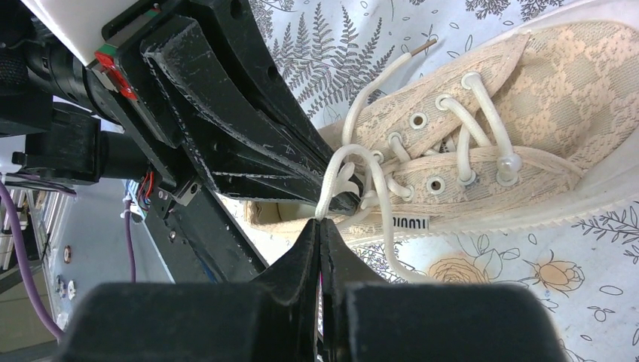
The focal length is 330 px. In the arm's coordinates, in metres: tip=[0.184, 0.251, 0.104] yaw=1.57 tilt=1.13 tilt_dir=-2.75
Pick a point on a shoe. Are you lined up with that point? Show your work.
Shoe: pixel (499, 141)
Going straight down, the gripper lands at: (371, 223)
Error right in the picture ≈ 0.068 m
Error up in the picture ≈ 0.036 m
Picture right, in the arm's axes = (cos(yaw), sin(yaw)) = (cos(1.57), sin(1.57)) = (0.001, 1.000)
Picture up, in the arm's axes = (-sin(yaw), cos(yaw)) = (-1.000, 0.001)
Move = error right × picture right + error up × picture up = 0.068 × (0.001, 1.000) + 0.036 × (-1.000, 0.001) = (-0.036, 0.068) m
New position = tip + move = (0.184, 0.251) + (-0.036, 0.068) = (0.148, 0.319) m
Distance to move = √((-0.036)² + 0.068²) = 0.077 m
Lined up (within 0.02 m)? 0.077 ≥ 0.02, so no
